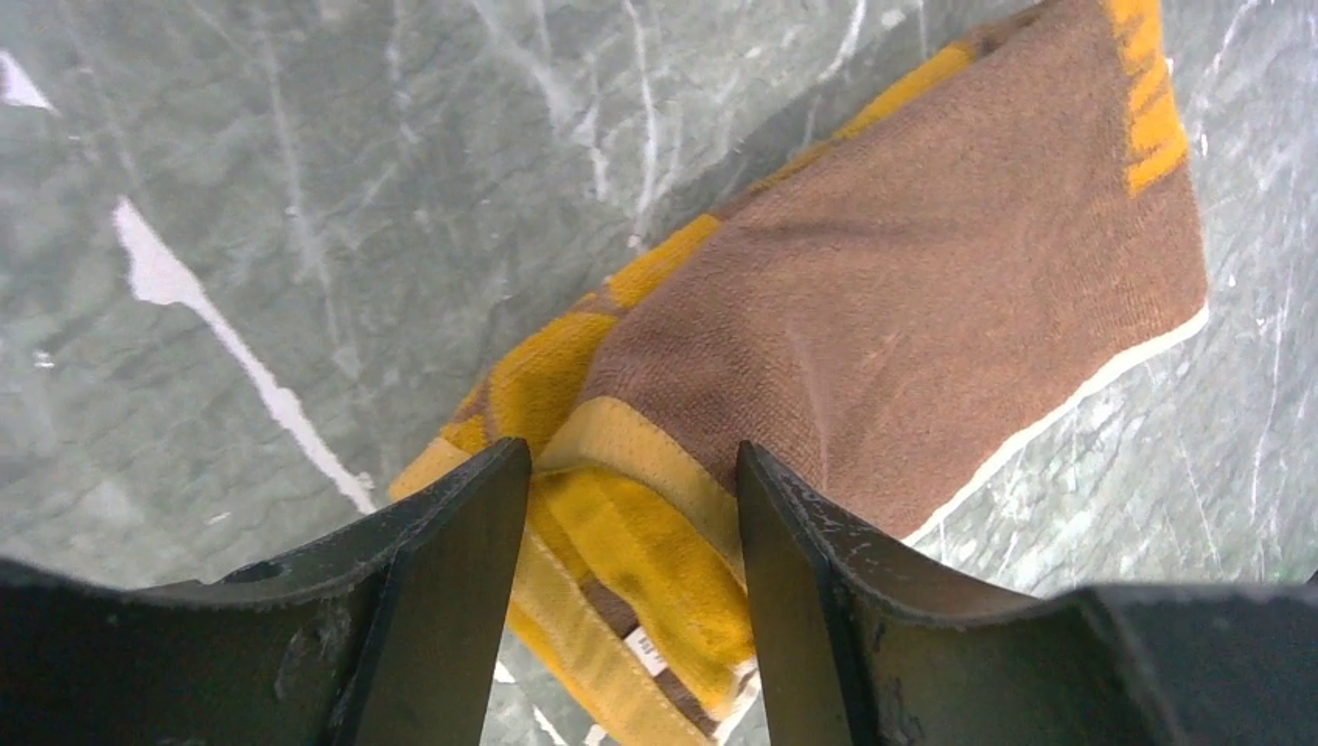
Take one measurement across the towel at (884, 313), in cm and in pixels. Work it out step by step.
Actual span ≈ 25.0 cm
Endpoints: (516, 632), (1168, 69)
Apparent span = sqrt((1168 - 516)^2 + (632 - 69)^2) = 861 px
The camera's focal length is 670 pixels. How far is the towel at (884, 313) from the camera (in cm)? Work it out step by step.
Depth = focal length * actual span / apparent span = 670 * 25.0 / 861 = 19.5 cm
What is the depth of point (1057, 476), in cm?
27.0
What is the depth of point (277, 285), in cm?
14.4
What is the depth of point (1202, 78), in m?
0.271
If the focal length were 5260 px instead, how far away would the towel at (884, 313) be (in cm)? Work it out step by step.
Depth = focal length * actual span / apparent span = 5260 * 25.0 / 861 = 152.7 cm
